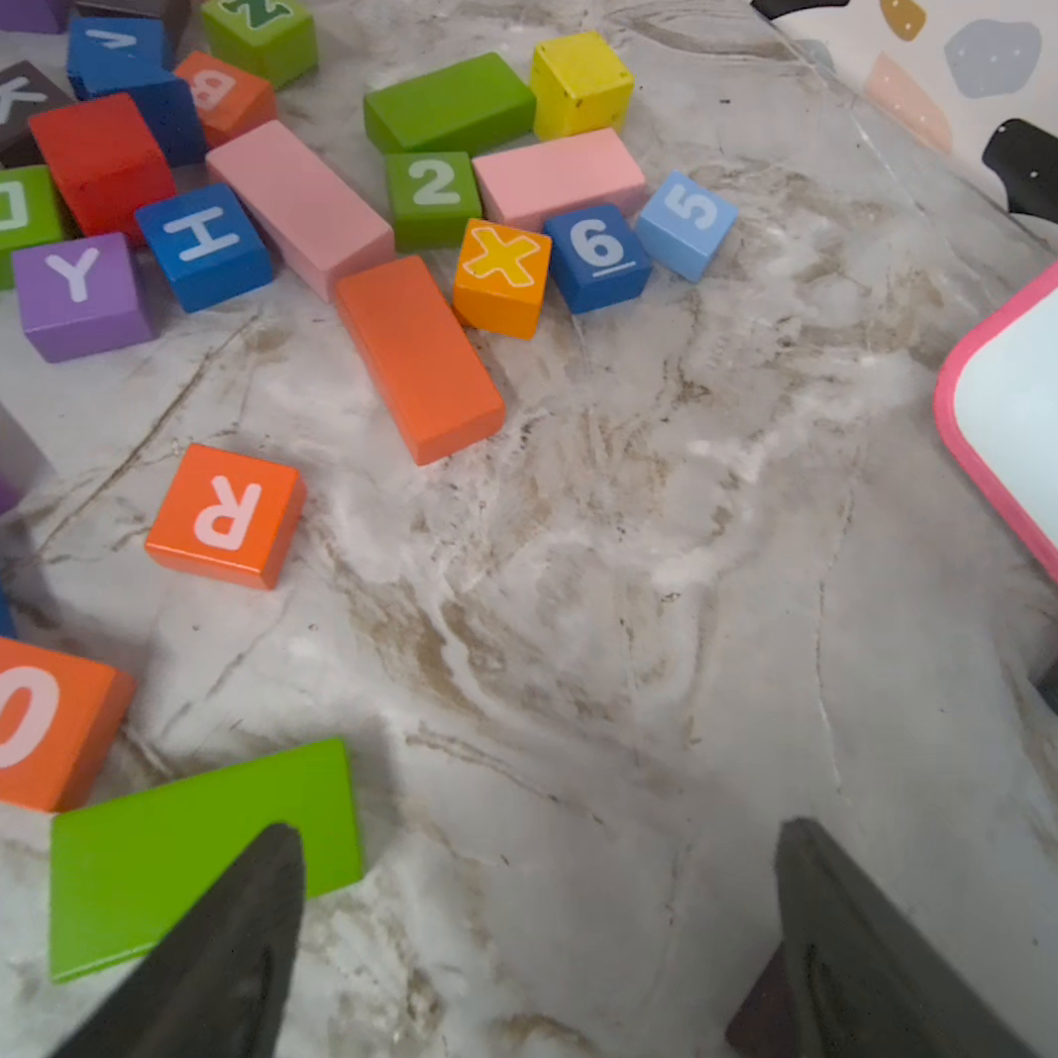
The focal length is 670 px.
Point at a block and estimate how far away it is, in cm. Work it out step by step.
Location: (433, 384)
Edge pixels: (373, 269), (467, 446)
Apparent span = √((467 − 373)² + (446 − 269)²) = 200 px
Actual span ≈ 6.2 cm
Depth = focal length × actual span / apparent span = 670 × 6.2 / 200 = 20.8 cm
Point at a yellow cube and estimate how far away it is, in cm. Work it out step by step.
Location: (579, 74)
Edge pixels: (532, 92), (632, 75)
Apparent span = √((632 − 532)² + (92 − 75)²) = 101 px
Actual span ≈ 3.8 cm
Depth = focal length × actual span / apparent span = 670 × 3.8 / 101 = 25.2 cm
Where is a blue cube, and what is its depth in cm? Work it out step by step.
Location: (685, 223)
Edge pixels: (660, 262), (705, 189)
Apparent span = √((705 − 660)² + (262 − 189)²) = 86 px
Actual span ≈ 3.2 cm
Depth = focal length × actual span / apparent span = 670 × 3.2 / 86 = 24.9 cm
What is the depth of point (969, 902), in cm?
17.7
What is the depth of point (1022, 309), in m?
0.20
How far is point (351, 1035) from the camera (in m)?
0.14
